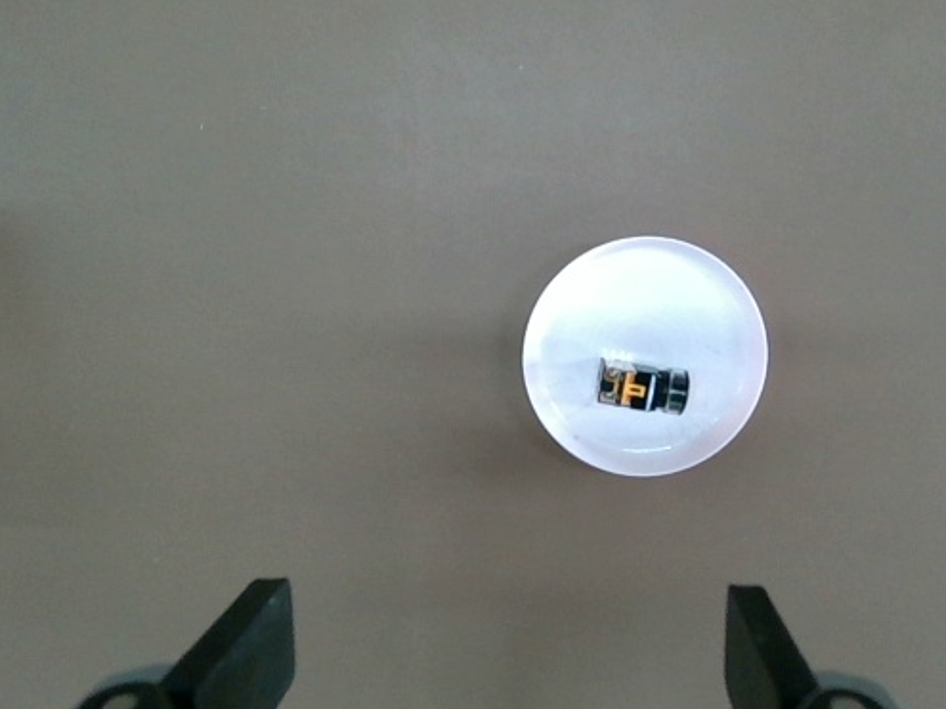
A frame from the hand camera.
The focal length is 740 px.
Tell me if the plate at (646, 339) would slide into a 50 cm opening without touching the sides. Reply YES or NO.
YES
Guess how far the plate at (646, 339) is from the lens. Give it in centimetres.
Around 57.7 cm.
How far into the scene is the small bottle at (629, 386), counting from the camera (centimetres)?
I'd estimate 54.8 cm.
